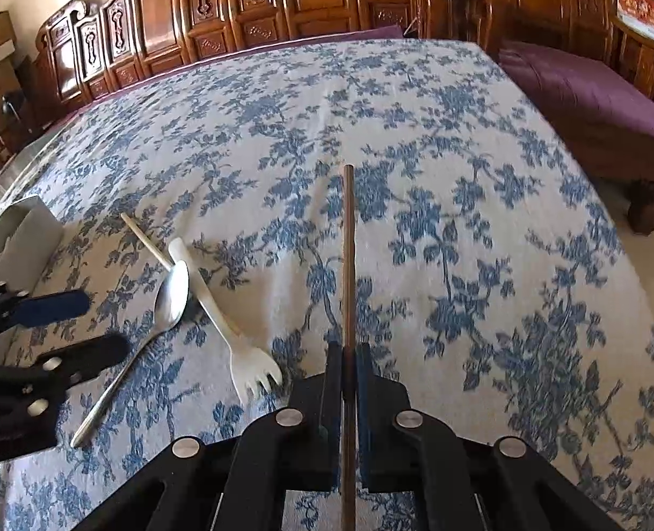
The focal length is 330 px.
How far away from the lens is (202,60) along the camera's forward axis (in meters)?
1.100

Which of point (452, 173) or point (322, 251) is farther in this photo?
point (452, 173)

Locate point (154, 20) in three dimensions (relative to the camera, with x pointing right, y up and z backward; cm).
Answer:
(-76.6, 105.7, -98.6)

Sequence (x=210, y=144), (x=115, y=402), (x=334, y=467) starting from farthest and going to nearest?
1. (x=210, y=144)
2. (x=115, y=402)
3. (x=334, y=467)

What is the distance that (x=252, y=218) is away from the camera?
23.2cm

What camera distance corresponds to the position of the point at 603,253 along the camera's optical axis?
0.544 feet

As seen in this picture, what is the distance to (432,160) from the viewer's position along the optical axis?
0.245 meters

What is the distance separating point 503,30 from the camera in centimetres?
47.8

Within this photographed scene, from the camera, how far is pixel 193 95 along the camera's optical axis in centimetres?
44.8

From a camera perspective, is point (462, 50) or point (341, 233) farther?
point (462, 50)

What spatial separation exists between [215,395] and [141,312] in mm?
86

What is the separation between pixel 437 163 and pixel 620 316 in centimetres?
17.6

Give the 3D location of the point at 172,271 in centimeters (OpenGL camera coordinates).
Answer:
(-10.1, -0.3, -20.0)

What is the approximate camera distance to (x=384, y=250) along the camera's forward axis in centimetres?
19.5

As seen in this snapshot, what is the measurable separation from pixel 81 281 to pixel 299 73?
0.385m

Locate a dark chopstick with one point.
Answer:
(349, 253)

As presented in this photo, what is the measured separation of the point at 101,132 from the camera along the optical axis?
464mm

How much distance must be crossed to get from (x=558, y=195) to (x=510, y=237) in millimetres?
71
